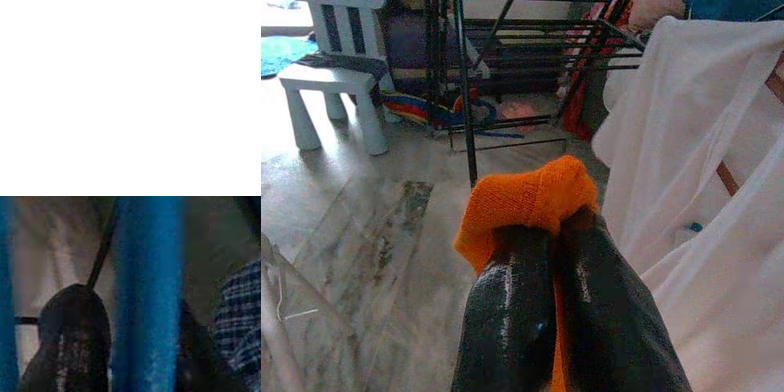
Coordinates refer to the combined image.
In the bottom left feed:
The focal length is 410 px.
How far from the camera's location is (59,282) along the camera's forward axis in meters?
0.881

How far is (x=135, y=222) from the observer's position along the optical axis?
0.067 metres

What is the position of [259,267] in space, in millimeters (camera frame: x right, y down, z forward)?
(149, -31, 495)

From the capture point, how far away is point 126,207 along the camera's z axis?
0.224ft

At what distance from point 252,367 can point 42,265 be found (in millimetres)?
613

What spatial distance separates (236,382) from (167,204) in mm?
31

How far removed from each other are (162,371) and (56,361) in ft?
0.056

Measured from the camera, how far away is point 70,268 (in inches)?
36.14

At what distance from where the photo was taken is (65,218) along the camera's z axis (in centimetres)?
99.4

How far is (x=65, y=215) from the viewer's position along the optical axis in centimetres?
99.9

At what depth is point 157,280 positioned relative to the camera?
65mm

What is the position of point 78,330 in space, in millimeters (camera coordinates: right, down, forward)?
(-9, 6, 71)

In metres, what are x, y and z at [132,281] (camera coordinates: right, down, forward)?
(0.000, -0.002, 0.065)

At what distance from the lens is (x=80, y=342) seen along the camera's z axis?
2.72 inches

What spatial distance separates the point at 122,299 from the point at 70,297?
0.78 inches

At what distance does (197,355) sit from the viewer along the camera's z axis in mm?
67
